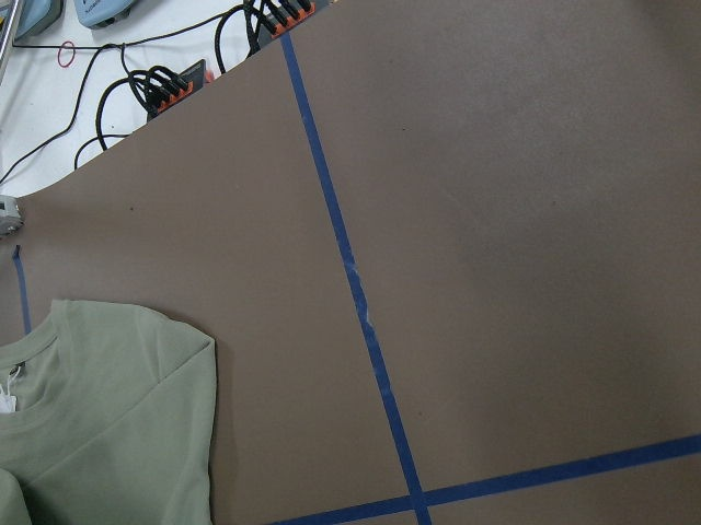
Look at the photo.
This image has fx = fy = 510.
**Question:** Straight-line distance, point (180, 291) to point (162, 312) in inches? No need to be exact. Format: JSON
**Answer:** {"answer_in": 1}

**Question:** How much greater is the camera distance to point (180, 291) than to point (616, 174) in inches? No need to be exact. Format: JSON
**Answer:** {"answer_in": 6}

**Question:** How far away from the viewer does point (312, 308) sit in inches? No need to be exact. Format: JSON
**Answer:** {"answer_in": 16}

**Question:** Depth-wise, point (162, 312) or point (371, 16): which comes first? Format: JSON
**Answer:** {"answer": "point (371, 16)"}

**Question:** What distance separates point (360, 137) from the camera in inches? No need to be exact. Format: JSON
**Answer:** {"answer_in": 16}

